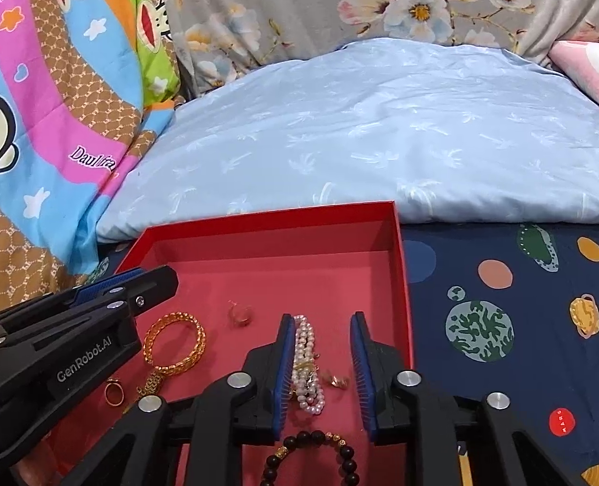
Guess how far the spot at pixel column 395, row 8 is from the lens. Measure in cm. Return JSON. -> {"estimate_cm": 66.4}
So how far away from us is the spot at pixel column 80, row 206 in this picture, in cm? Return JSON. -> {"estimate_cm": 34.5}
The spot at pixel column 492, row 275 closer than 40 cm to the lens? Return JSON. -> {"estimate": true}
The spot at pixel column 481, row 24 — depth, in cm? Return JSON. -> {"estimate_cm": 60.4}
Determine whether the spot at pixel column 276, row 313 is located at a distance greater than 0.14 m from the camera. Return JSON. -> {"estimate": true}
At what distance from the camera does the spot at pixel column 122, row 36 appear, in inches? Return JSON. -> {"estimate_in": 19.7}
